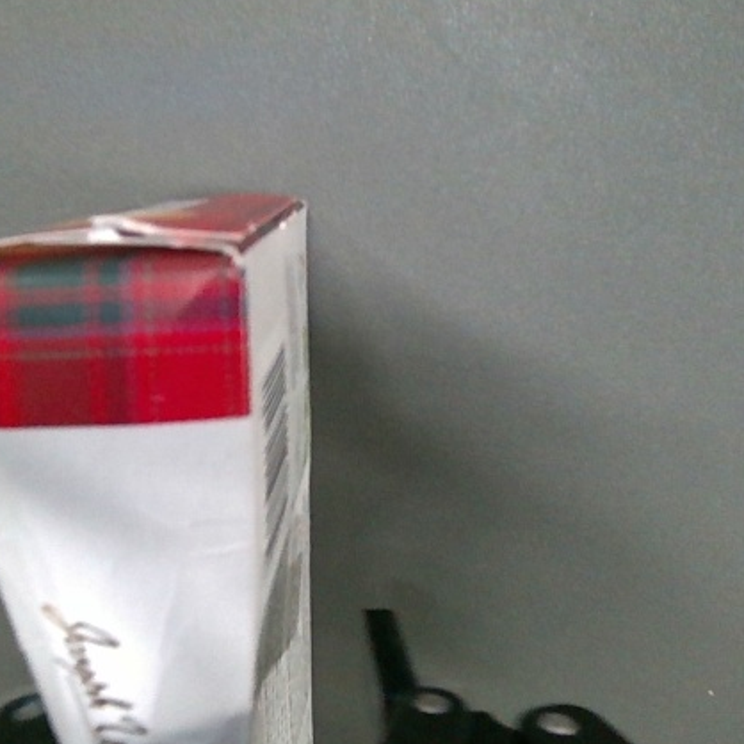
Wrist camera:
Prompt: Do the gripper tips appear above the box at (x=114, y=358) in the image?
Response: No.

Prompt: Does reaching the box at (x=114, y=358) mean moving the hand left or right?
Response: Hmm, left.

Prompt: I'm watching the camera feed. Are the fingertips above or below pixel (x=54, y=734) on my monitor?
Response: The fingertips appear above pixel (x=54, y=734) in the picture.

